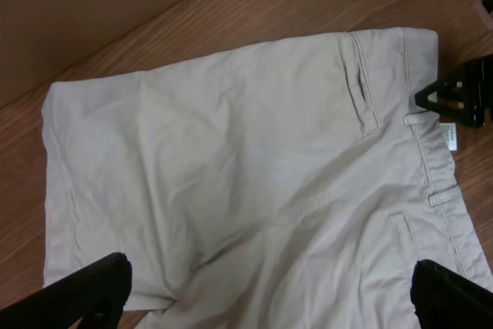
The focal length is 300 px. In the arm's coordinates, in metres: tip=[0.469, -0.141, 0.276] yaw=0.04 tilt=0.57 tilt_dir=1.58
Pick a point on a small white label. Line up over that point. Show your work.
Small white label: pixel (447, 127)
Going straight down, the gripper lands at: (268, 216)
Offset right in the picture ≈ 0.237 m
Offset up in the picture ≈ 0.118 m
Picture right, in the arm's axes = (cos(yaw), sin(yaw)) = (cos(0.04), sin(0.04)) = (0.999, 0.040)
Picture up, in the arm's axes = (-sin(yaw), cos(yaw)) = (-0.040, 0.999)
Move = offset right × picture right + offset up × picture up = 0.237 × (0.999, 0.040) + 0.118 × (-0.040, 0.999) = (0.232, 0.127) m
Goal = tip + move = (0.469, -0.141) + (0.232, 0.127) = (0.701, -0.014) m
Distance to move = √(0.232² + 0.127²) = 0.264 m
Lined up to begin with (within 0.02 m)? 0.264 ≥ 0.02, so no
